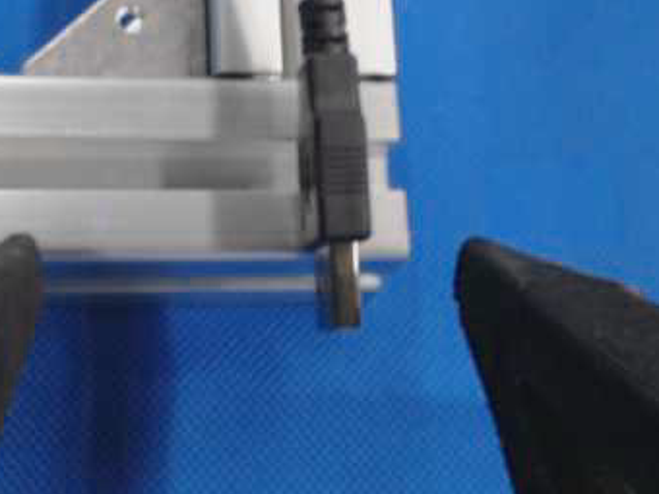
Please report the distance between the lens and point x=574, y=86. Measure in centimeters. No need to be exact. 24 cm or so.
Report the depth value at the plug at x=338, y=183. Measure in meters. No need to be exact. Roughly 0.17 m.
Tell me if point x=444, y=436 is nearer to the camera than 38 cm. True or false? True
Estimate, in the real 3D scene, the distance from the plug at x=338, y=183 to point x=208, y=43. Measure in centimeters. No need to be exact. Around 4 cm.
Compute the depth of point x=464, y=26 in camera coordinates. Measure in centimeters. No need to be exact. 24 cm or so.
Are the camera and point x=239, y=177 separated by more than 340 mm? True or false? False
